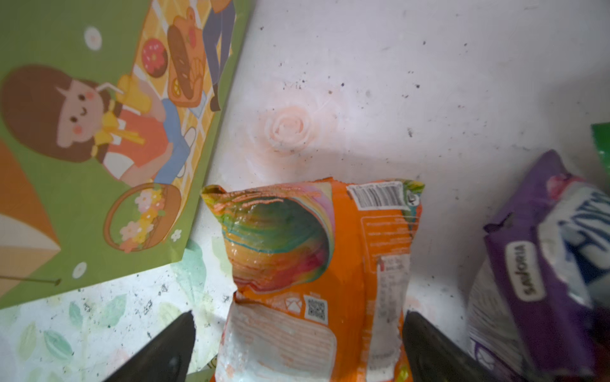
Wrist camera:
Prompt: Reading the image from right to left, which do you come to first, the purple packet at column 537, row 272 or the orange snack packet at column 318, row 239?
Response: the purple packet

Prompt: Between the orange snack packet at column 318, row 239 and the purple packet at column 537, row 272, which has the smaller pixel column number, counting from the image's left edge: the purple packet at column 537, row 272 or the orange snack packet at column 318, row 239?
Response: the orange snack packet

